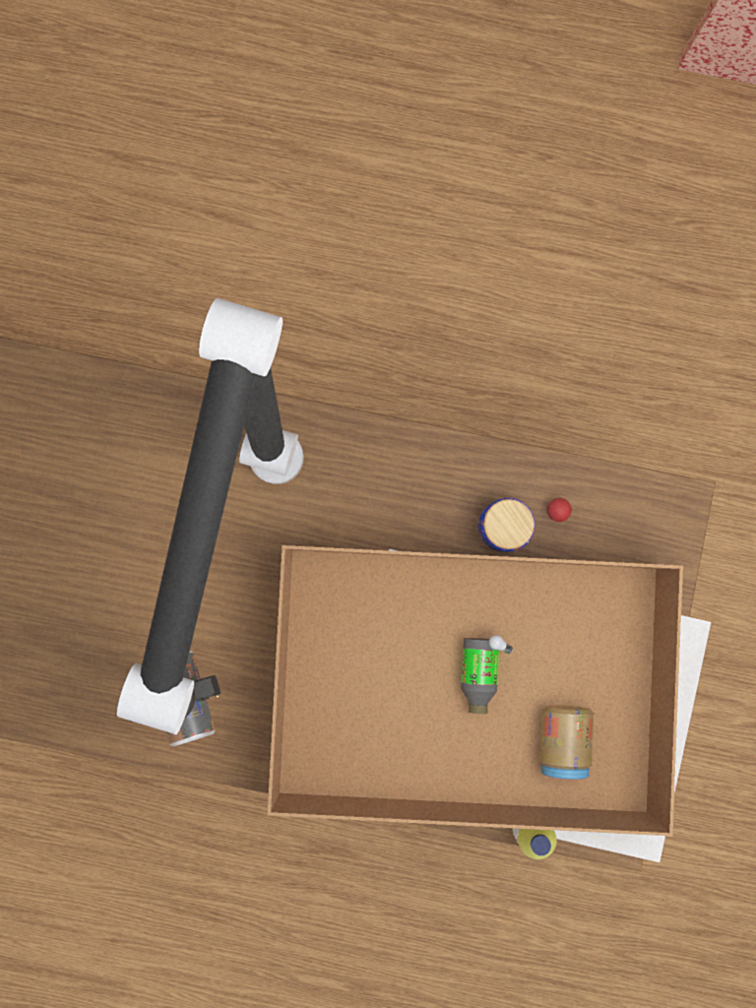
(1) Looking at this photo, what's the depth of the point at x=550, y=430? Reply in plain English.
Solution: The depth is 2.96m.
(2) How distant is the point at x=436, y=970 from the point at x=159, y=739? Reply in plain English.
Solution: It's about 1.16m.
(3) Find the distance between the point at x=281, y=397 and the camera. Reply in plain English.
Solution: About 2.10m.
